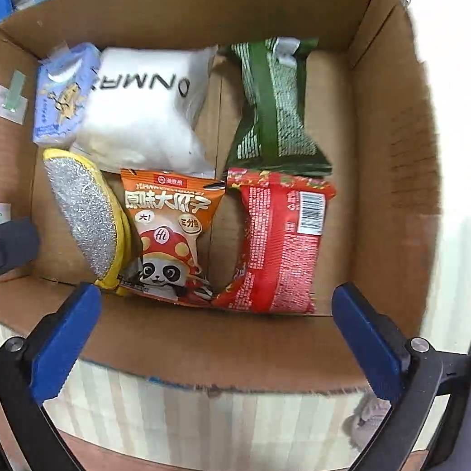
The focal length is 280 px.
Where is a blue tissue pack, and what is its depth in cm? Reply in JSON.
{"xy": [62, 97], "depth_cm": 21.7}
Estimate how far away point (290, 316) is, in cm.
20.8
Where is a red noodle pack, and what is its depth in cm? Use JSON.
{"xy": [277, 246], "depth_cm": 18.1}
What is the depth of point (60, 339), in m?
0.07
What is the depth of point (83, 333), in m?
0.09
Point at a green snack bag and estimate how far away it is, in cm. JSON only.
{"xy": [274, 110], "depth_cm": 17.3}
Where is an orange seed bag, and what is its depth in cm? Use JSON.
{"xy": [168, 232], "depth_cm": 19.4}
